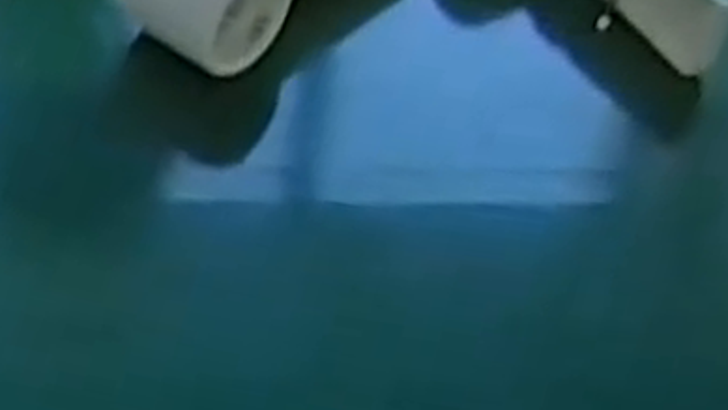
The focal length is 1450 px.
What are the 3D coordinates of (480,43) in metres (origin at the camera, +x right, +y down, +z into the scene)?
(0.060, -0.083, 0.758)

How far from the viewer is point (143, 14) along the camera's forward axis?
0.605 meters

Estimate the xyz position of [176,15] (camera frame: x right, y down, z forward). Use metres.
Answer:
(-0.078, -0.079, 0.601)

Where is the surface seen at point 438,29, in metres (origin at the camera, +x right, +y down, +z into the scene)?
(0.039, -0.092, 0.763)

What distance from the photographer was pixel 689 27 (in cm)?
64.8

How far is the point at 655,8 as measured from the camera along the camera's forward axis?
0.662 metres

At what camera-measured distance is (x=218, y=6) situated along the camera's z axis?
0.592 meters

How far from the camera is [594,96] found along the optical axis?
0.736 m

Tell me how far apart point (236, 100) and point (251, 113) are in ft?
0.042

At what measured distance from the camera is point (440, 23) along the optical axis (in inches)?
29.93

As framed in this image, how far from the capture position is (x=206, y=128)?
66.0cm

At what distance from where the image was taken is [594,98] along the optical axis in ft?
2.417

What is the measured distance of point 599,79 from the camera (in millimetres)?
728
